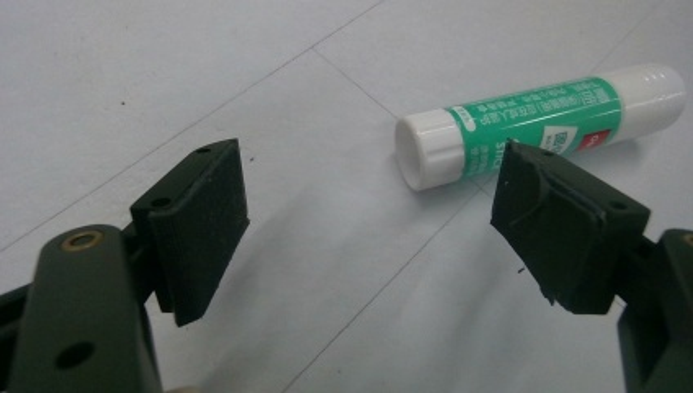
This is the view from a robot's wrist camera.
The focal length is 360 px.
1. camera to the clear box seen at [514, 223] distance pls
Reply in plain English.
This image doesn't seem to have a clear box in it.
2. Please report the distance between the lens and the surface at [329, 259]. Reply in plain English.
Depth: 116 millimetres.
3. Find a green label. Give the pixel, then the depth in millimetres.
[540, 123], 111 millimetres
